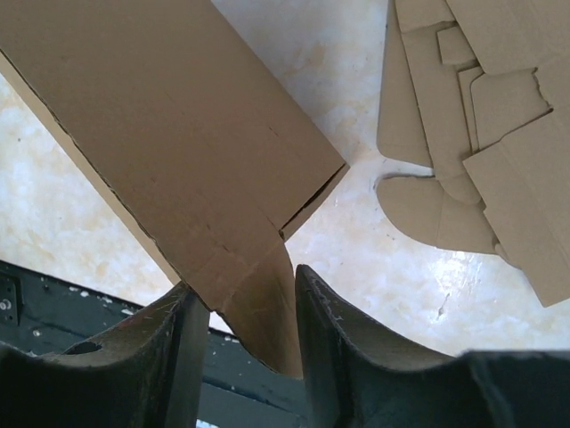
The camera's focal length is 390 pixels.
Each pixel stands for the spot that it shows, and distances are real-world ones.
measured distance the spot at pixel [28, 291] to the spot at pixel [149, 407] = 51 centimeters
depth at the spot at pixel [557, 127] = 27 centimeters
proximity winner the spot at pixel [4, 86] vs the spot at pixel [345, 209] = the spot at pixel [345, 209]
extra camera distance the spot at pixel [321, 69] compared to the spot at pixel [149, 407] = 26 centimeters
